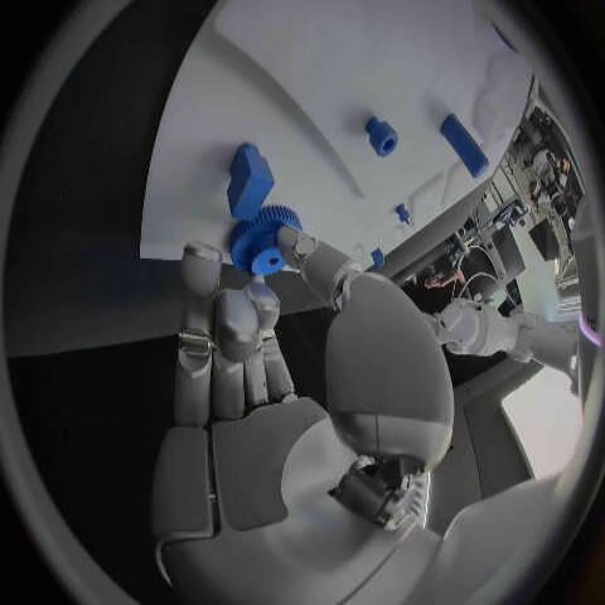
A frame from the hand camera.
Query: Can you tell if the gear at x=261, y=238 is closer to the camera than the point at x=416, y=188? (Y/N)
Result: Y
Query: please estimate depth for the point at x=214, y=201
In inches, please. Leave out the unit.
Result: 3.5
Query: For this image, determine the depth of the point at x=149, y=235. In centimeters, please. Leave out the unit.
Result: 8.0
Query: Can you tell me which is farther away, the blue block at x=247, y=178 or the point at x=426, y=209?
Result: point at x=426, y=209
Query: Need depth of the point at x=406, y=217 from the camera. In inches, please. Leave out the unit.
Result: 6.8
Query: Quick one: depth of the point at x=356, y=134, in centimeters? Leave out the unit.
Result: 6.8
